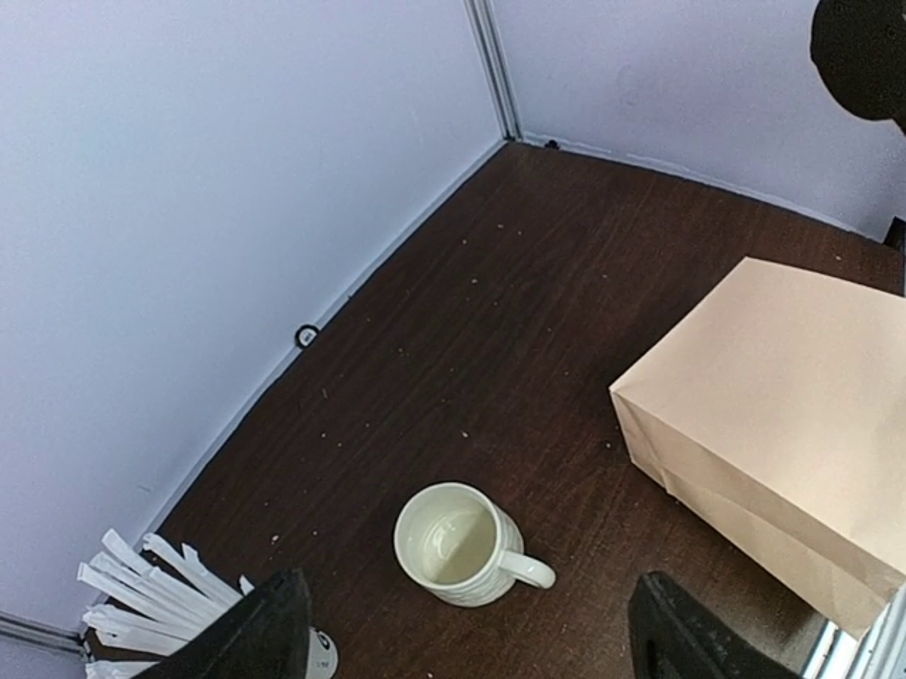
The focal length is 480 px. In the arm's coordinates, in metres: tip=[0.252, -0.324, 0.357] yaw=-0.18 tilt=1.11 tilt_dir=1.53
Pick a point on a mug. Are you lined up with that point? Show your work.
Mug: pixel (457, 543)
Spot straight below the gripper: (573, 651)
Gap right in the picture ~ -0.101 m
Gap up in the picture ~ 0.106 m
Picture right, in the arm's axes = (cos(yaw), sin(yaw)) = (cos(-0.18), sin(-0.18)) = (0.984, -0.179)
Picture up, in the arm's axes = (-sin(yaw), cos(yaw)) = (0.179, 0.984)
Move = gap right * picture right + gap up * picture up = -0.101 * (0.984, -0.179) + 0.106 * (0.179, 0.984) = (-0.080, 0.122) m
Target = tip + move = (0.252, -0.324) + (-0.080, 0.122) = (0.172, -0.202) m
Distance to move = sqrt((-0.080)**2 + 0.122**2) = 0.146 m
Lined up (within 0.02 m)? 0.146 >= 0.02, so no
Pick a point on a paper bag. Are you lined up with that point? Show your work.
Paper bag: pixel (762, 410)
Spot straight below the gripper: (573, 651)
Gap right in the picture ~ 0.157 m
Gap up in the picture ~ 0.131 m
Picture right, in the arm's axes = (cos(yaw), sin(yaw)) = (cos(-0.18), sin(-0.18)) = (0.984, -0.179)
Picture up, in the arm's axes = (-sin(yaw), cos(yaw)) = (0.179, 0.984)
Move = gap right * picture right + gap up * picture up = 0.157 * (0.984, -0.179) + 0.131 * (0.179, 0.984) = (0.178, 0.101) m
Target = tip + move = (0.252, -0.324) + (0.178, 0.101) = (0.430, -0.223) m
Distance to move = sqrt(0.178**2 + 0.101**2) = 0.205 m
Lined up (within 0.02 m)? 0.205 >= 0.02, so no
